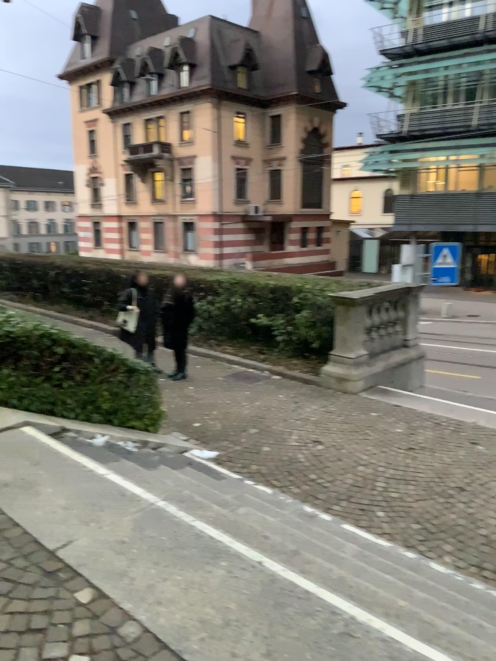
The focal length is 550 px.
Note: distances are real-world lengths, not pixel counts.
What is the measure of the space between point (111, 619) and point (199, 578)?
42 cm

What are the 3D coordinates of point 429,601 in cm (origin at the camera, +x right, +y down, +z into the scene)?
(89, 136, 268)

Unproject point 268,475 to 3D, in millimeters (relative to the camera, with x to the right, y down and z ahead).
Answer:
(195, 1366, 4938)

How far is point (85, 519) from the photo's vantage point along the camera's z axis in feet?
9.75

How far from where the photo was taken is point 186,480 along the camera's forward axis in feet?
12.4

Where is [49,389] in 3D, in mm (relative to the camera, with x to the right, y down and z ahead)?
(-1799, 606, 4992)

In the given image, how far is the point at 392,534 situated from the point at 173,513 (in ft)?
6.72

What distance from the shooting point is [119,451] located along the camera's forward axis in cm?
402

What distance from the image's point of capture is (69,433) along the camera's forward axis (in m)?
4.27

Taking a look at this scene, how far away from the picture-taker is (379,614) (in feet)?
7.68

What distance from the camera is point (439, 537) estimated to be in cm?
431

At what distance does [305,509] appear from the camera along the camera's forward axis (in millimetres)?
4215

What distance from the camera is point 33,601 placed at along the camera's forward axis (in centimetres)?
231

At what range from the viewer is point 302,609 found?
2.30 meters
